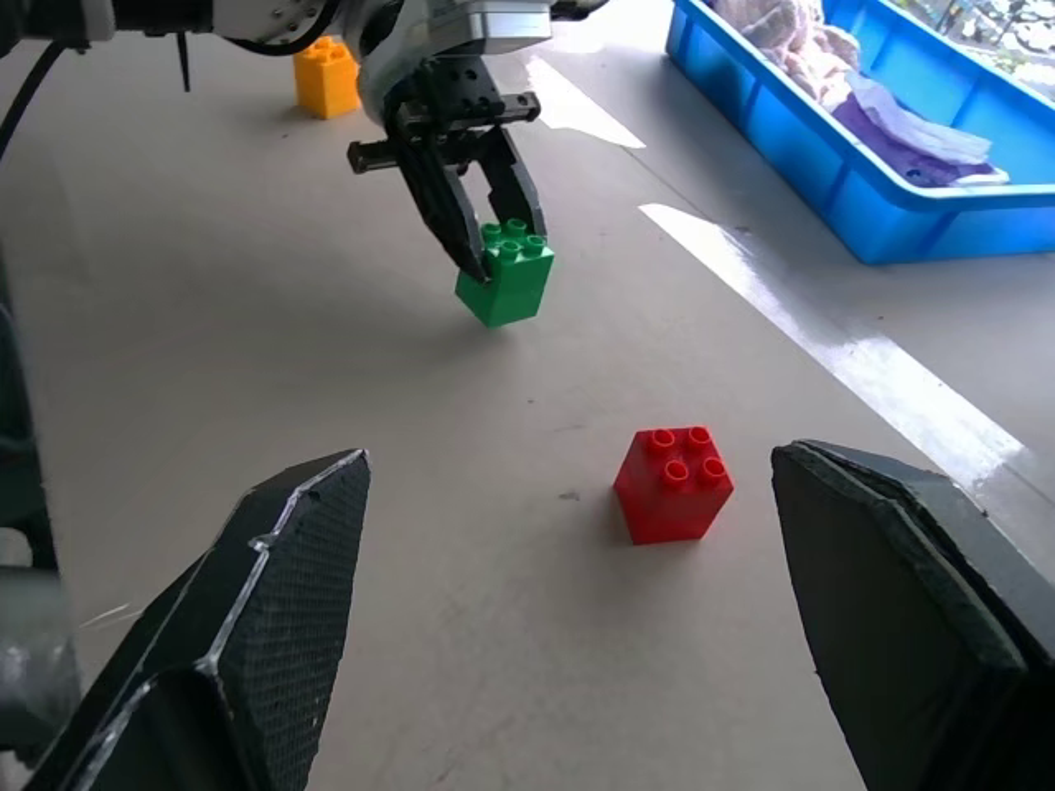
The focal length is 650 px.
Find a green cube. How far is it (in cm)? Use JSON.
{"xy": [521, 259], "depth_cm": 29.7}
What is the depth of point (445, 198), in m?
0.29
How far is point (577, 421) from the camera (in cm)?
29.5
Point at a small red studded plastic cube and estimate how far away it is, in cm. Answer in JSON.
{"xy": [671, 482], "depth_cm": 23.6}
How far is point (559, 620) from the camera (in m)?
0.23
